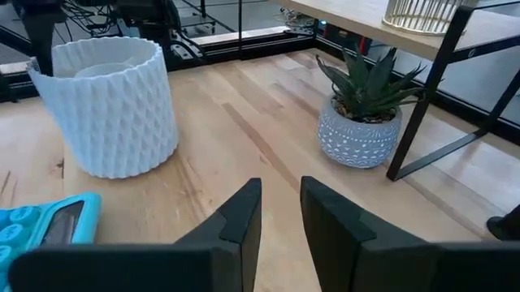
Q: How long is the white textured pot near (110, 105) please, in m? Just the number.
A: 0.158
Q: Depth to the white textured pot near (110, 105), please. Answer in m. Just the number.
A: 0.243
